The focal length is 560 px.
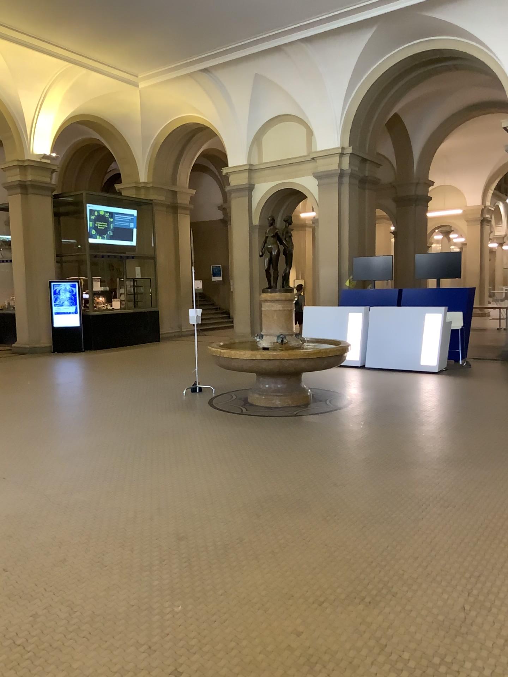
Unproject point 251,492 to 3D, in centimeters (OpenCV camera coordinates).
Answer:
(-1, 123, 432)

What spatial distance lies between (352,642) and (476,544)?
126 centimetres

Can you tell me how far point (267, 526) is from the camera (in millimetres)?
3707

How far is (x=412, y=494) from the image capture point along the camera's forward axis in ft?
13.8

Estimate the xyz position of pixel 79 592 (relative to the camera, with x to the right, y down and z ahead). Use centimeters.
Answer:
(-91, 137, 294)

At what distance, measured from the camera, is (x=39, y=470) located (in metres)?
4.79

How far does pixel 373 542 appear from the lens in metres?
3.45

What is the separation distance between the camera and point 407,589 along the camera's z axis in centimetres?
291

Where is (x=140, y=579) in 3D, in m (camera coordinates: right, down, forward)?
(-0.61, 1.35, 3.07)

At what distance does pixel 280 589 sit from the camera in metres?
2.93

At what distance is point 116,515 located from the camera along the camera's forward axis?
391 centimetres

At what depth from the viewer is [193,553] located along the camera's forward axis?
3.36 metres

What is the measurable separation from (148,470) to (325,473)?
1508mm

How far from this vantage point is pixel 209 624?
2.65 m
